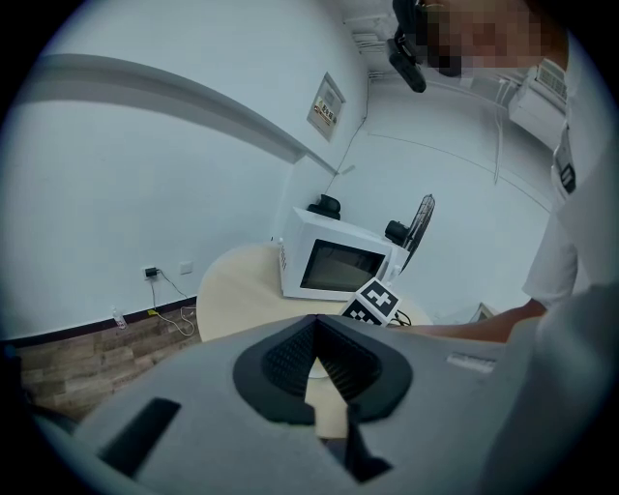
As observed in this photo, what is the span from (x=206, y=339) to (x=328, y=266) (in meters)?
0.366

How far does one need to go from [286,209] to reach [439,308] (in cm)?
199.7

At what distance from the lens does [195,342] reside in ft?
2.382

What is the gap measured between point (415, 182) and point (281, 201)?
4.789 feet

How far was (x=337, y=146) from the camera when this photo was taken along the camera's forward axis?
1474 mm

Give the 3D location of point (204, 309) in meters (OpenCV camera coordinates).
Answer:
(-0.270, 0.164, 0.299)

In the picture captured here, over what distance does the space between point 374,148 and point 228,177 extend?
1663 millimetres

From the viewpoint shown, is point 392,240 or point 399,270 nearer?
point 399,270

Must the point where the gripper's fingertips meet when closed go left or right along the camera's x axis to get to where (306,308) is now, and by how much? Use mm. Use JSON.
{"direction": "left", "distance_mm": 27}

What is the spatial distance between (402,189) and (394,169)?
0.266 metres

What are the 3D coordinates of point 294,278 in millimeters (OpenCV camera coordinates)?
(-53, 102, 424)

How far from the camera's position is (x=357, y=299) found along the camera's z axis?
0.647 feet

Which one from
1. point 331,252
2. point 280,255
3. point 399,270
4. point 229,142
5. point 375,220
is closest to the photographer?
point 331,252

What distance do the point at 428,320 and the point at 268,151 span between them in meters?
1.538

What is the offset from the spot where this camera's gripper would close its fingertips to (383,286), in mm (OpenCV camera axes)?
(110, 17, 113)

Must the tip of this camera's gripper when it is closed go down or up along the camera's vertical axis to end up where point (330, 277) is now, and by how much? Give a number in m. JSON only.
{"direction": "down", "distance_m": 0.054}

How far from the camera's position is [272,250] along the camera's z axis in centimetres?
75.8

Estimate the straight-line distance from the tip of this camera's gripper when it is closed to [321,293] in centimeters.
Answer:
37.9

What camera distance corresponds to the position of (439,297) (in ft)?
4.082

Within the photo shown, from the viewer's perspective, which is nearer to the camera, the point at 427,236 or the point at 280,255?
the point at 280,255

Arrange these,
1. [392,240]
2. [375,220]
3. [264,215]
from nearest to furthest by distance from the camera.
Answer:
[392,240]
[264,215]
[375,220]

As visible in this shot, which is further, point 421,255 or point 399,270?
point 421,255

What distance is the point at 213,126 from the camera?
0.641 meters

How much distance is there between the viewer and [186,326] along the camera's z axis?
79.0 cm

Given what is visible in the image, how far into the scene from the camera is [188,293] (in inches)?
36.58

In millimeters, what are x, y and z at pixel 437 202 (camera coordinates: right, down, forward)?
(1326, -447, 1235)

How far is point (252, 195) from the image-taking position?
112.1 cm
